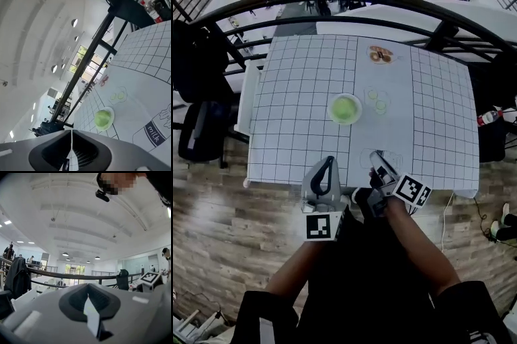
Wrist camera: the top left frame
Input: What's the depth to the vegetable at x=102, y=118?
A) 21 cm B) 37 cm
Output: B) 37 cm
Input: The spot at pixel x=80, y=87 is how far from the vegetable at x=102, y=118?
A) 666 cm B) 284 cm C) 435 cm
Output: A) 666 cm
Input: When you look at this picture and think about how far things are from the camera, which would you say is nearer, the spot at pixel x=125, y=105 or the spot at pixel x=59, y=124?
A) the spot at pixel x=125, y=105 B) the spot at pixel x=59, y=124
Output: A) the spot at pixel x=125, y=105
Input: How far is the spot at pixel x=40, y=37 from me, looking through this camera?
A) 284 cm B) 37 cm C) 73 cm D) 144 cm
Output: A) 284 cm
